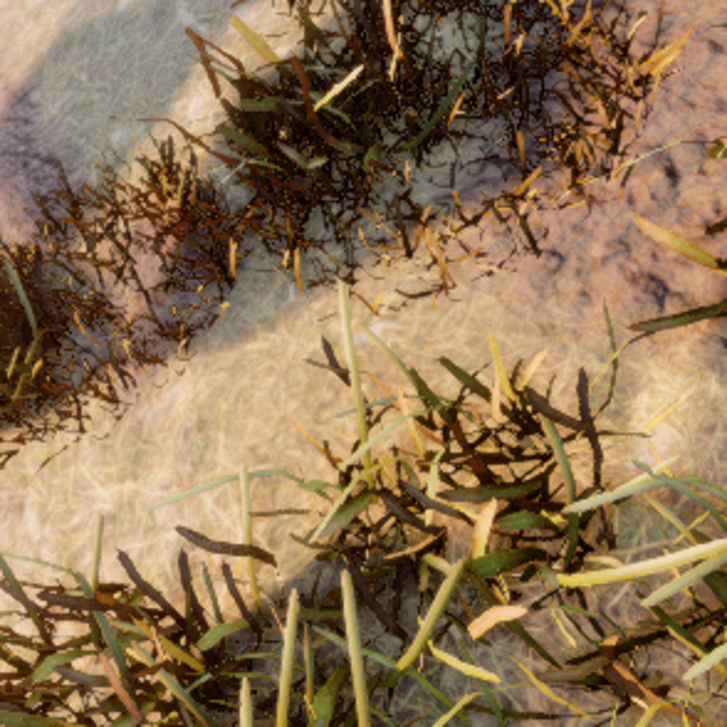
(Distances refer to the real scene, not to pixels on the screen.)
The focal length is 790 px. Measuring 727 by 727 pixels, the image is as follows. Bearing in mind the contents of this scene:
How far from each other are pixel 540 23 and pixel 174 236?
2.94 meters

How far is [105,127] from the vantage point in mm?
7278

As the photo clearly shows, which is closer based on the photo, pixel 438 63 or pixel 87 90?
pixel 438 63

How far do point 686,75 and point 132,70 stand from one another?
498cm

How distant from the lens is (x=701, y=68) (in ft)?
16.1

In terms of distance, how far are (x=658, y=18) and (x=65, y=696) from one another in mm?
5202

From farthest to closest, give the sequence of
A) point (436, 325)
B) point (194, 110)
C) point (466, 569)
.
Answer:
point (194, 110) > point (436, 325) > point (466, 569)

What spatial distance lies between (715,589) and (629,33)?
3238 mm

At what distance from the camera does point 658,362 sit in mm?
4202

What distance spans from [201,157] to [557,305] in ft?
11.0

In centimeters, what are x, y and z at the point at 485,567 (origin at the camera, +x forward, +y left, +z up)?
(344, -49, -87)

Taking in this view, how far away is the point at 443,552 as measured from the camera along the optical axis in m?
4.01

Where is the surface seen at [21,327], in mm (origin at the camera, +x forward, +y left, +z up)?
(5924, 2727, 282)

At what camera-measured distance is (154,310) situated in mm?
5872

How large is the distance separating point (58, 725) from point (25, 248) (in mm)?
4151

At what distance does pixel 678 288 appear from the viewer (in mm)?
4339

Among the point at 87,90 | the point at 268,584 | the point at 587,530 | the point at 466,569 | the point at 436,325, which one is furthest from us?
the point at 87,90

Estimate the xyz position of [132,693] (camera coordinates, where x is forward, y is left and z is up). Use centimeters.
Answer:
(385, 119, -169)

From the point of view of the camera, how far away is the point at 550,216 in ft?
15.9

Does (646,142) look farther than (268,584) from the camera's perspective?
Yes

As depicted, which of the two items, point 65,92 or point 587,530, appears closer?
point 587,530

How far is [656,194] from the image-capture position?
4638 millimetres

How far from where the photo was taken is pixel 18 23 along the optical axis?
9.08 meters
